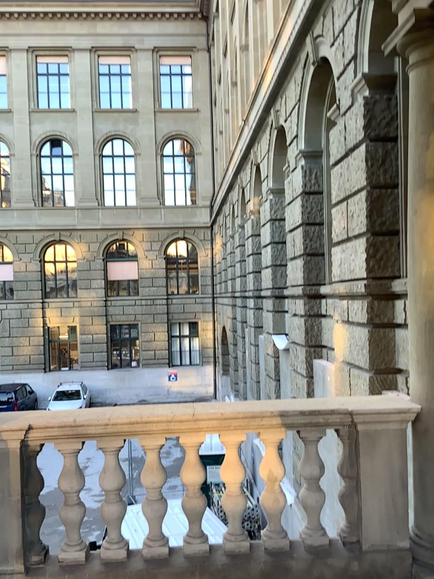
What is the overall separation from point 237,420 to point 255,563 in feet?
2.62

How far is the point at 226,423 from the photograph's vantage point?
3363 mm

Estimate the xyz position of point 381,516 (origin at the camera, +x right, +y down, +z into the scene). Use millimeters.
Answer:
(912, 1263, 3411)

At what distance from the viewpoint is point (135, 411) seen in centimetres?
336

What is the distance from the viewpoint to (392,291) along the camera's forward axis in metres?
3.63

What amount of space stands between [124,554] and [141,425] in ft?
2.36

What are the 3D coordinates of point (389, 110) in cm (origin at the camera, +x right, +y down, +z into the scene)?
(100, -104, 361)

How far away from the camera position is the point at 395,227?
3.61 meters

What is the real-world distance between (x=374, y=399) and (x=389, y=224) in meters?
1.03

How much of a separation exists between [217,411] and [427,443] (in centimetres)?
124

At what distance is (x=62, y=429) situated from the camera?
332 centimetres

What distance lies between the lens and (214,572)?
335cm

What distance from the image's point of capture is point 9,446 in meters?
3.25

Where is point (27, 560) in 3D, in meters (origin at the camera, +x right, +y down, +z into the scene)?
(-1.03, 1.47, 3.35)

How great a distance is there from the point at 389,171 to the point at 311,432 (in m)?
1.57

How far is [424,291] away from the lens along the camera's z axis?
3.55m

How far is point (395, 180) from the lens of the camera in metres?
3.59
